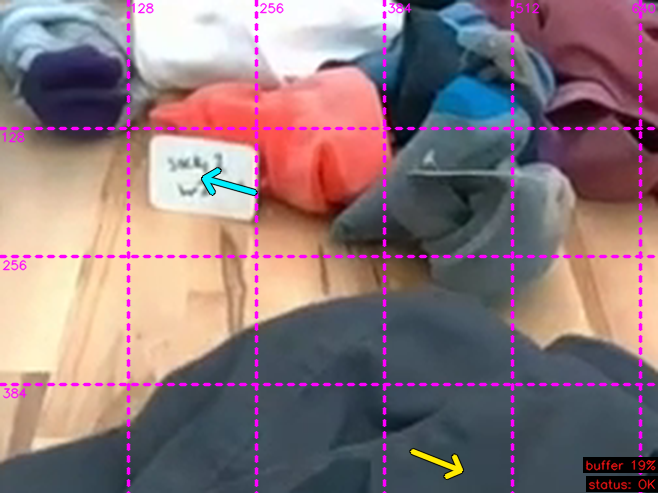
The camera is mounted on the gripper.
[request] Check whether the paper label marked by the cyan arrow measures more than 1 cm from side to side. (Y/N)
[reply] Y
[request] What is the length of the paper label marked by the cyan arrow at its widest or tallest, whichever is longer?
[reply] about 5.3 cm
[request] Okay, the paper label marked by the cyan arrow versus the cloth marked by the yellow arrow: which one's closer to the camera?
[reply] the cloth
